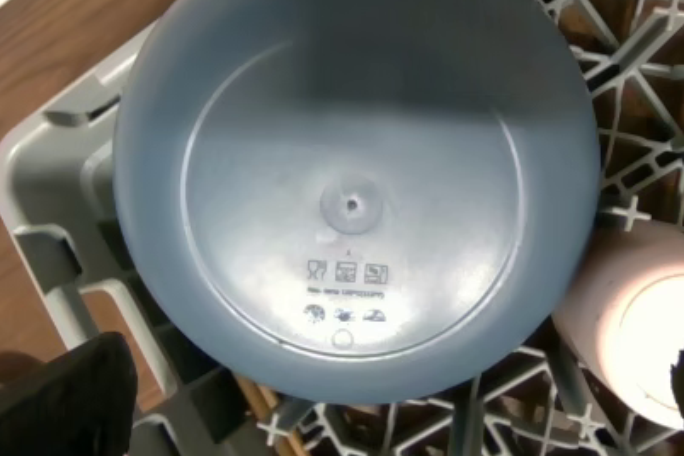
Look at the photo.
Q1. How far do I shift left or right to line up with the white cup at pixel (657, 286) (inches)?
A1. right 3.3

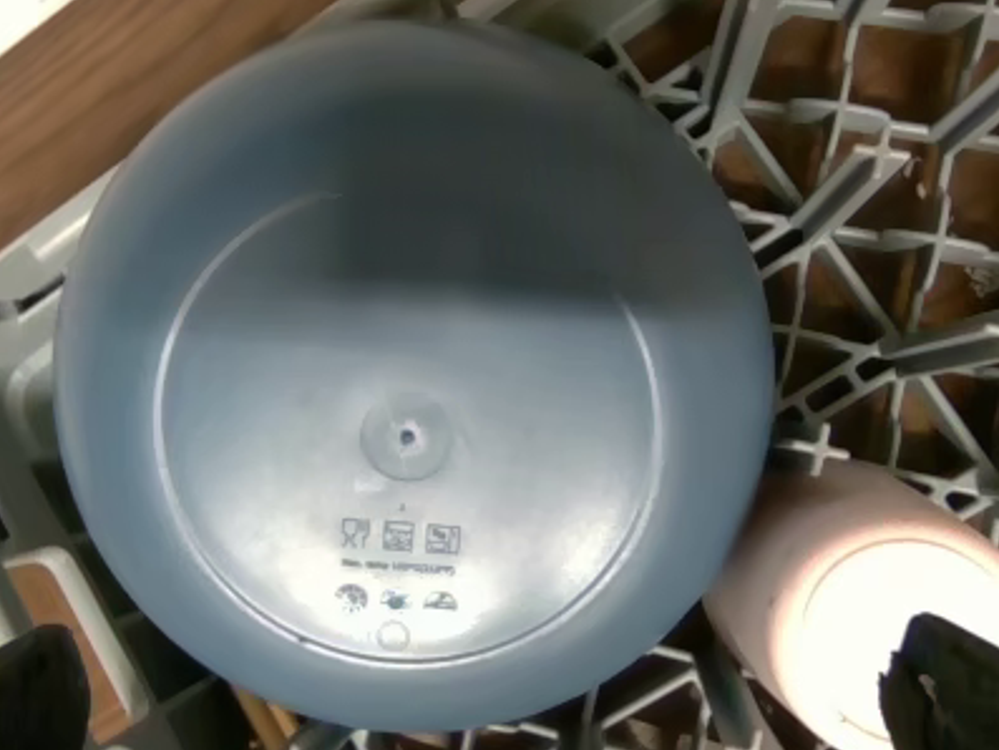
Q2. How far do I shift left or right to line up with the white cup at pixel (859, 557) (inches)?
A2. right 3.3

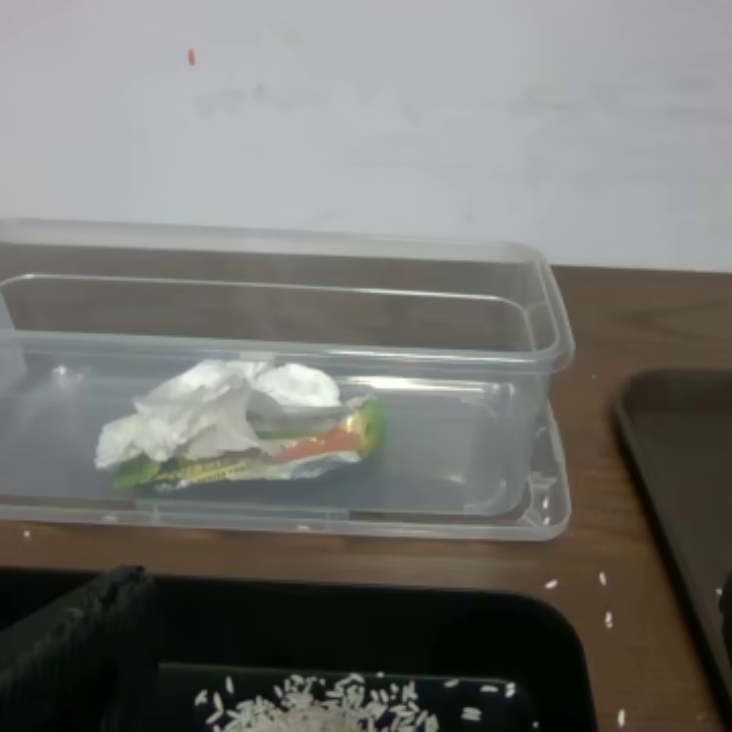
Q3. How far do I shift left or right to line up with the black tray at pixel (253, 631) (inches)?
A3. left 2.8

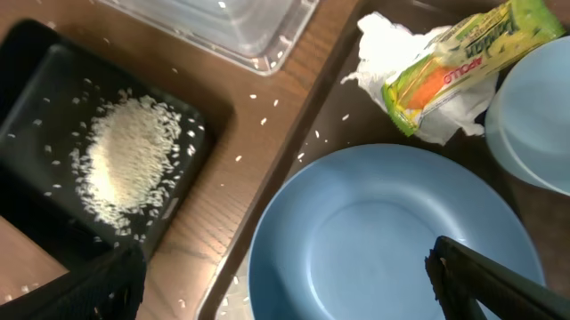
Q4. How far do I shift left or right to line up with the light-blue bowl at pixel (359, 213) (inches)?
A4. right 2.7

